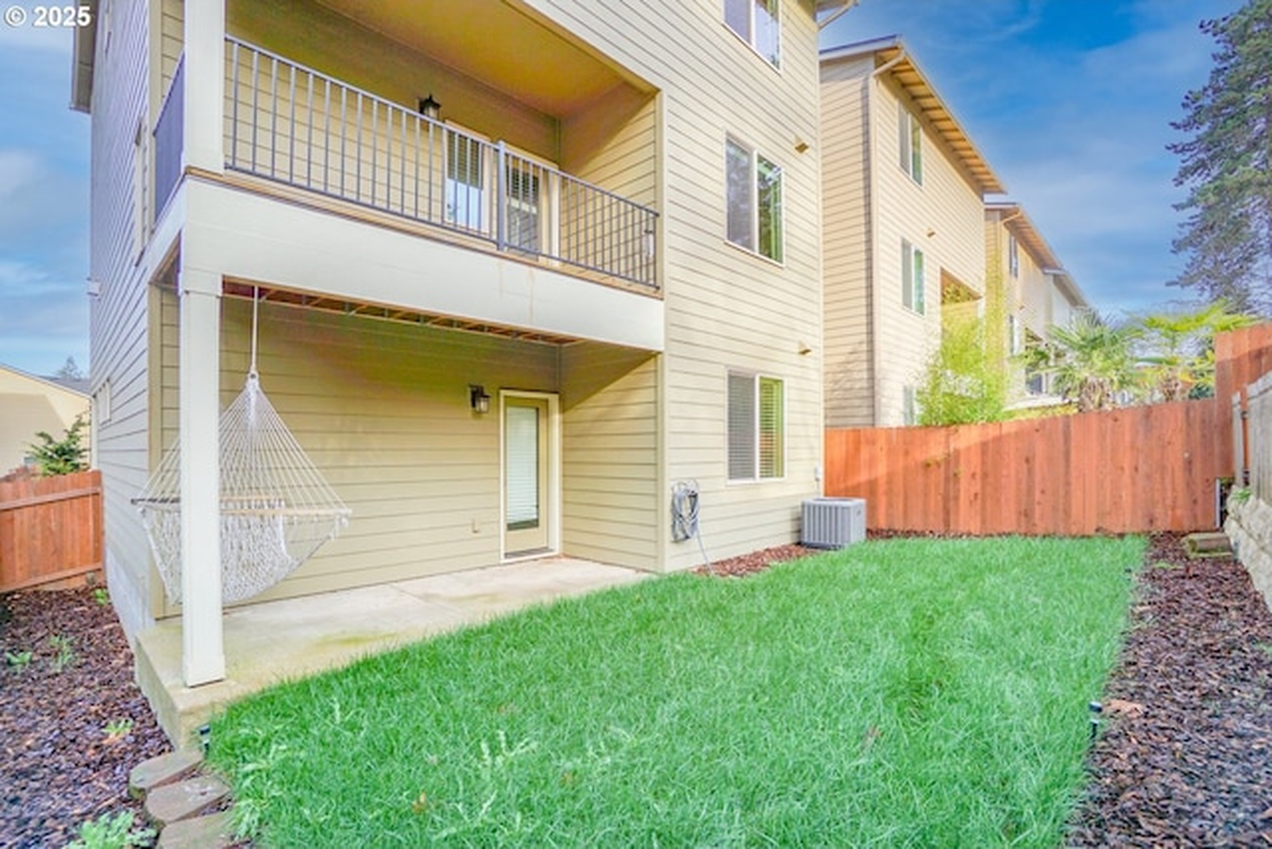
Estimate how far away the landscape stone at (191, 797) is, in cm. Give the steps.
Endpoints: (145, 811), (227, 787)
Physical span ≈ 35.6 cm
Apparent span = √((227 - 145)² + (811 - 787)²) = 85 px
Focal length ≈ 640 px
Depth = focal length × physical span / apparent span = 640 × 35.6 / 85 = 268.0 cm
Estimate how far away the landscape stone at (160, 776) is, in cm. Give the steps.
Endpoints: (127, 785), (201, 753)
Physical span ≈ 35.9 cm
Apparent span = √((201 - 127)² + (785 - 753)²) = 81 px
Depth = focal length × physical span / apparent span = 640 × 35.9 / 81 = 283.7 cm
